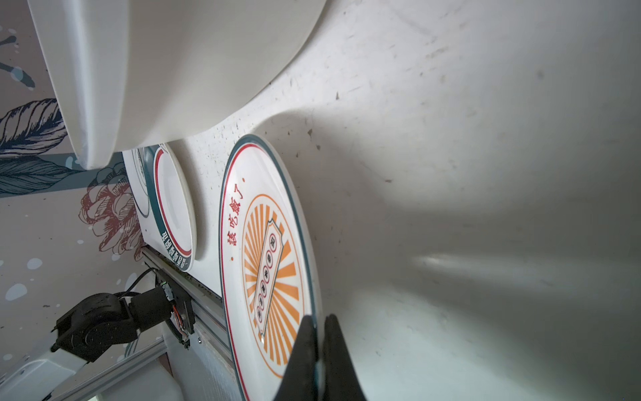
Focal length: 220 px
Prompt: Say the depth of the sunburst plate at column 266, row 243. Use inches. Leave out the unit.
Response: 6.0

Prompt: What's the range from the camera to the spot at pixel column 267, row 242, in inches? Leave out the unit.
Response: 5.9

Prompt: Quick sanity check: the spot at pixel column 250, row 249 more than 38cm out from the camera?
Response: no

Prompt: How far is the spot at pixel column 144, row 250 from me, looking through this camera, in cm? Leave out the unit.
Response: 64.9

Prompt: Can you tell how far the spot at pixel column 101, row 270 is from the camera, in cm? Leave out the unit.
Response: 61.5

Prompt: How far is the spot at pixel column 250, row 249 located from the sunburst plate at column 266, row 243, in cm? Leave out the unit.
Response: 3.4

